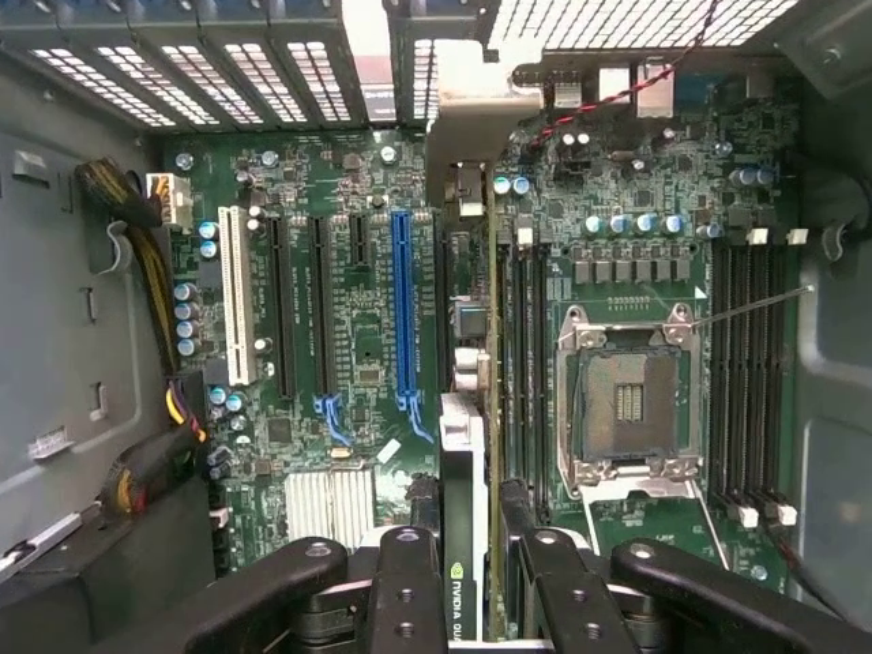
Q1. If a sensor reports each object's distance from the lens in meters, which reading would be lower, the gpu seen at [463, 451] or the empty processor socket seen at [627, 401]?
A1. The gpu.

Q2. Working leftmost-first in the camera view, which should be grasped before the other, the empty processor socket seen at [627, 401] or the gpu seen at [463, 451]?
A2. The gpu.

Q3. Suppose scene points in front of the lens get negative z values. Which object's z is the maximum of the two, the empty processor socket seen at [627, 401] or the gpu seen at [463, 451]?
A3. The gpu.

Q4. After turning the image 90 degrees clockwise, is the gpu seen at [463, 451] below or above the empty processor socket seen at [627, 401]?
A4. Above.

